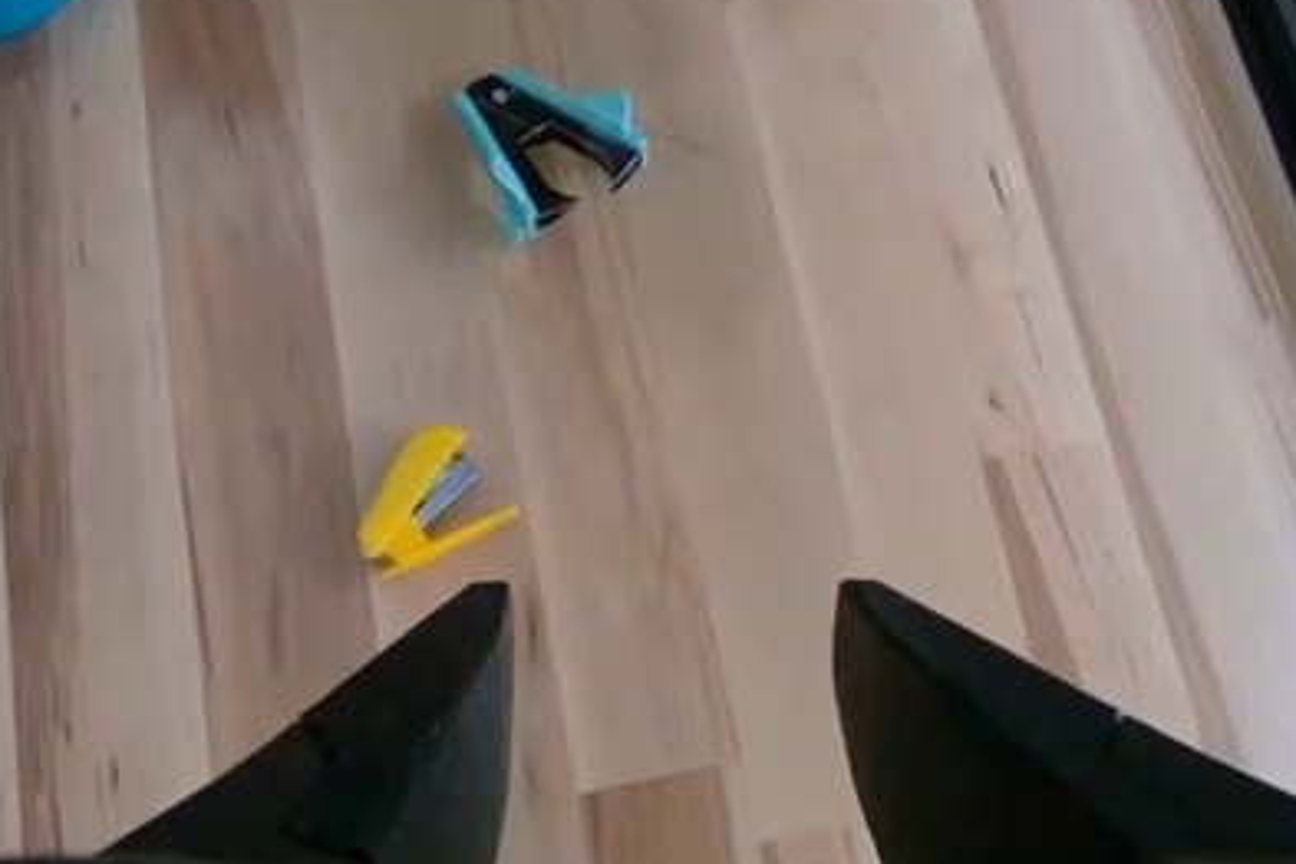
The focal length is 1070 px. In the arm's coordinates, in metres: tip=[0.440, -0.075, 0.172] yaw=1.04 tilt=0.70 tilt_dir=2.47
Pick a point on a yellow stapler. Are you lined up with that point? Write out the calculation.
Yellow stapler: pixel (430, 476)
Spot straight below the gripper: (551, 733)
Gap right in the image ≈ -0.034 m
Gap up in the image ≈ 0.061 m
Image right, in the arm's axes = (cos(yaw), sin(yaw)) = (cos(1.04), sin(1.04)) = (0.506, 0.862)
Image up, in the arm's axes = (-sin(yaw), cos(yaw)) = (-0.862, 0.506)
Move = gap right × image right + gap up × image up = -0.034 × (0.506, 0.862) + 0.061 × (-0.862, 0.506) = (-0.070, 0.002) m
Target = tip + move = (0.440, -0.075) + (-0.070, 0.002) = (0.370, -0.073) m
Length of the move = √((-0.070)² + 0.002²) = 0.070 m
Lined up (within 0.02 m)? 0.070 ≥ 0.02, so no
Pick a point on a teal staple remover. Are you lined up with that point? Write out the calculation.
Teal staple remover: pixel (519, 113)
Spot straight below the gripper: (551, 733)
Gap right in the image ≈ -0.014 m
Gap up in the image ≈ 0.170 m
Image right, in the arm's axes = (cos(yaw), sin(yaw)) = (cos(1.04), sin(1.04)) = (0.506, 0.862)
Image up, in the arm's axes = (-sin(yaw), cos(yaw)) = (-0.862, 0.506)
Move = gap right × image right + gap up × image up = -0.014 × (0.506, 0.862) + 0.170 × (-0.862, 0.506) = (-0.154, 0.074) m
Target = tip + move = (0.440, -0.075) + (-0.154, 0.074) = (0.286, -0.001) m
Length of the move = √((-0.154)² + 0.074²) = 0.171 m
Lined up (within 0.02 m)? 0.171 ≥ 0.02, so no
